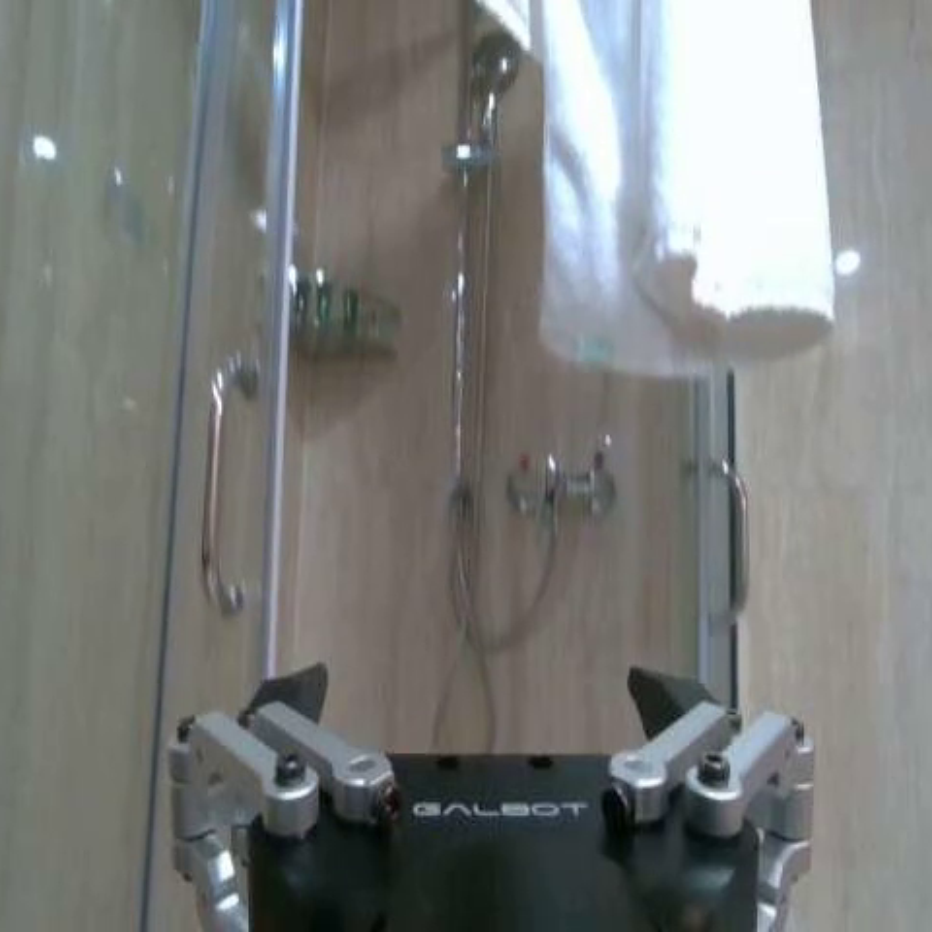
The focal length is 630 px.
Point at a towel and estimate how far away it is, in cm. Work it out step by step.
Pixel: (688, 257)
Edge pixels: (544, 191), (823, 168)
Apparent size = sqrt((823 - 544)^2 + (191 - 168)^2) = 280 px
True size ≈ 22.0 cm
Depth = focal length * true size / apparent size = 630 * 22.0 / 280 = 49.5 cm
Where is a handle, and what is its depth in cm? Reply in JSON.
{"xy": [239, 373], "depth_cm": 48.9}
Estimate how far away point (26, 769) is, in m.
0.48
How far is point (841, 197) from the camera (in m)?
1.05
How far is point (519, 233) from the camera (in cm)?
124.9
